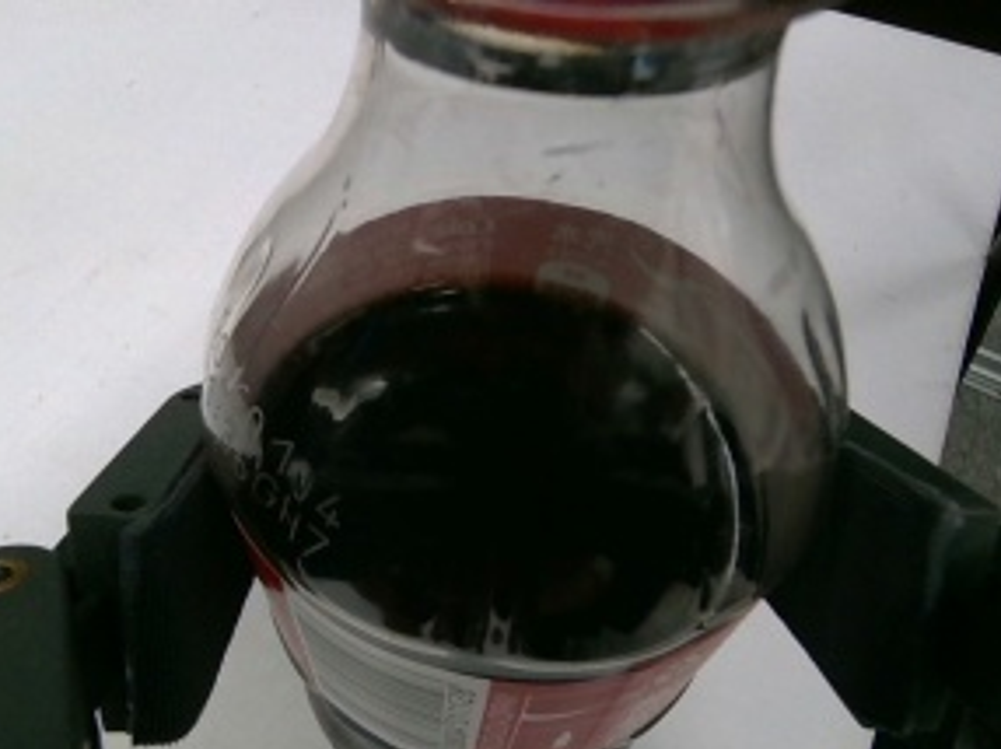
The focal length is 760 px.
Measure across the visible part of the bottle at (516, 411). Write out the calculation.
Real span ≈ 7.2 cm
Edge pixels: (204, 411), (845, 411)
Span in the image = 845 − 204 = 641 px
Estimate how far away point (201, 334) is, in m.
0.250
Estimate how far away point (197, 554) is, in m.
0.085
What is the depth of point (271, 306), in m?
0.076
